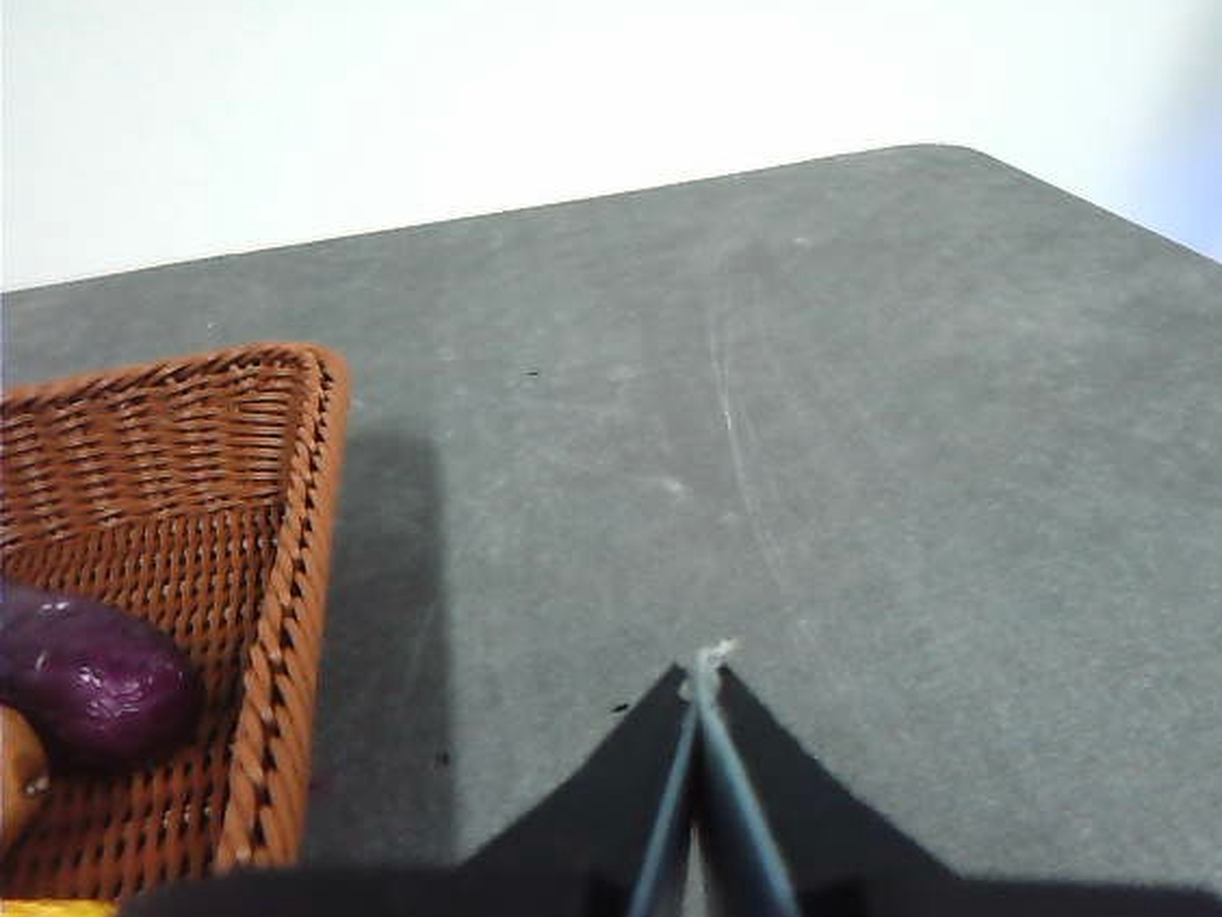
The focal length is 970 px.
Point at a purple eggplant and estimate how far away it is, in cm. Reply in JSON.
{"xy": [102, 683], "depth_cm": 25.4}
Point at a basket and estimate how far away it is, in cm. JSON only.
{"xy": [170, 486], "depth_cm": 37.7}
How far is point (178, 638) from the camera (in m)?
0.323
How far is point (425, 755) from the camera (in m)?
0.285
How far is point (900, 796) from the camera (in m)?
0.259
